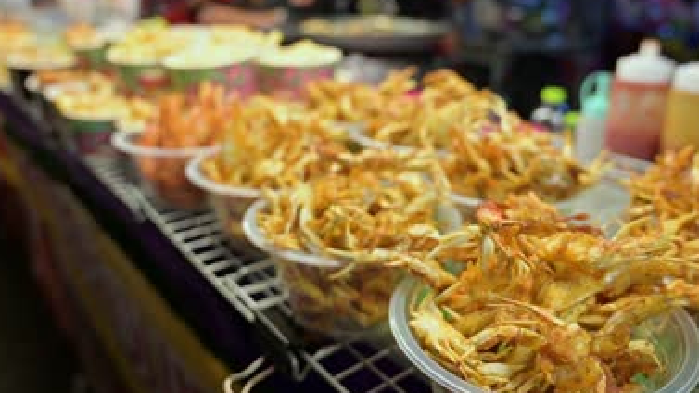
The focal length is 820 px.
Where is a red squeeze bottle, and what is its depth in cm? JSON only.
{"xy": [638, 102], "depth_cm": 114.9}
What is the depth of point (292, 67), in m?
1.297
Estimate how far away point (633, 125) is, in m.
1.167
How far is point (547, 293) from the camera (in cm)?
70.8
